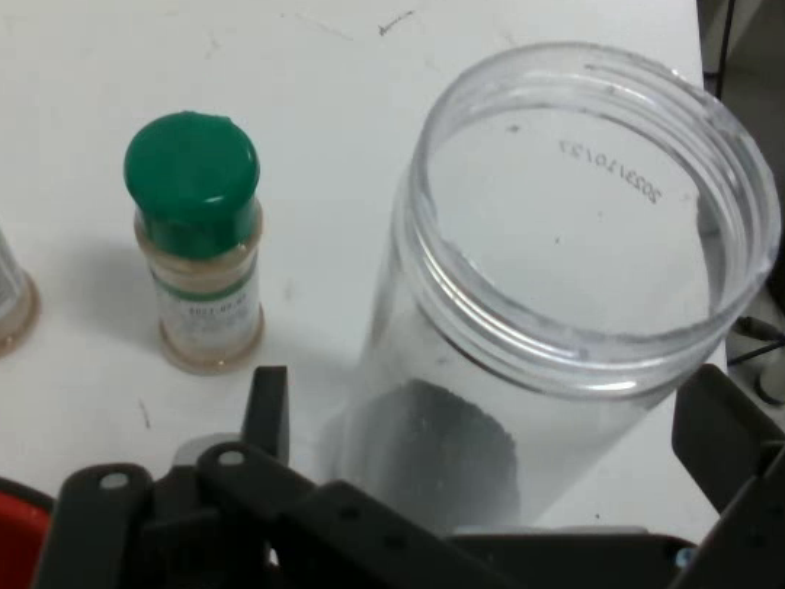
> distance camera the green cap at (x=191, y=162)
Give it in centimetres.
The green cap at (x=191, y=162) sits 23.5 cm from the camera.
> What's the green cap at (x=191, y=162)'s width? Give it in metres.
From the image, the width of the green cap at (x=191, y=162) is estimated at 0.034 m.
